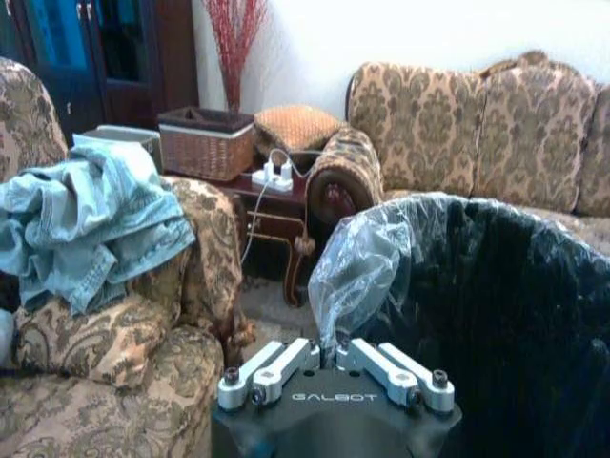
[request] Between point (194,379) and point (575,29), how much farther out is the latter?
A. 6.3ft
B. 3.3ft
C. 1.7ft
D. 0.9ft
[reply] B.
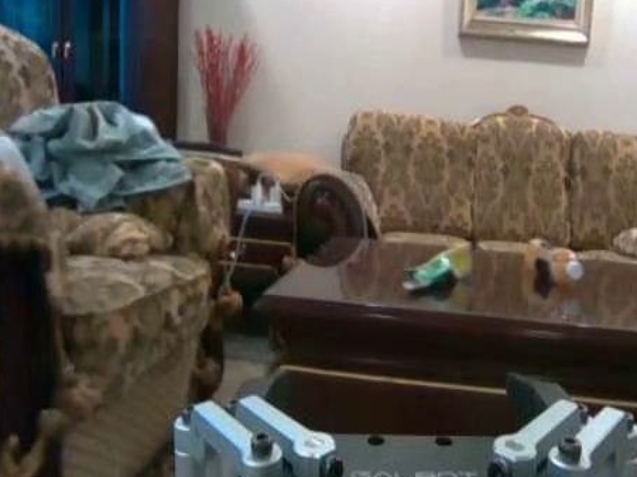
[request] Between point (608,242) and point (312,81), how much farther out is the latter?
A. 2.1ft
B. 1.0ft
C. 0.5ft
[reply] A.
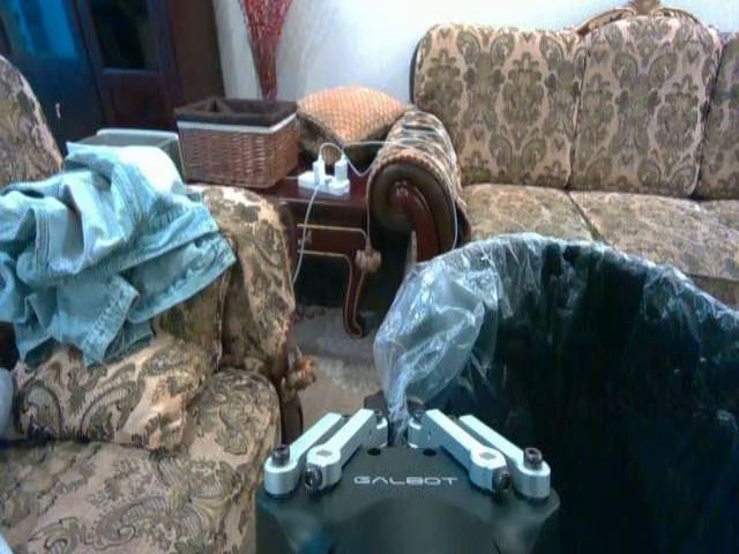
[request] Between point (10,298) and point (576,95), how much farther out is the latter?
A. 6.0ft
B. 3.1ft
C. 11.7ft
[reply] B.
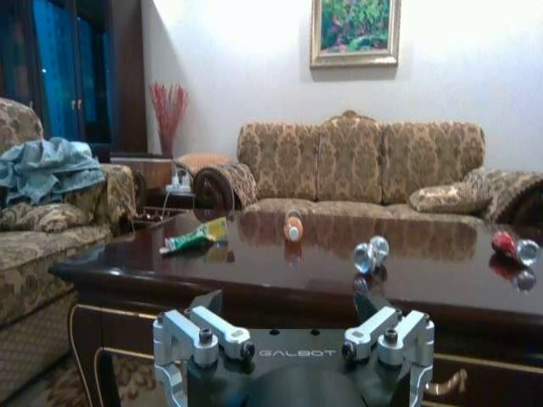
[request] Between point (487,229) and point (500,186), how much farther out is the latter?
A. 1.5ft
B. 2.6ft
[reply] A.
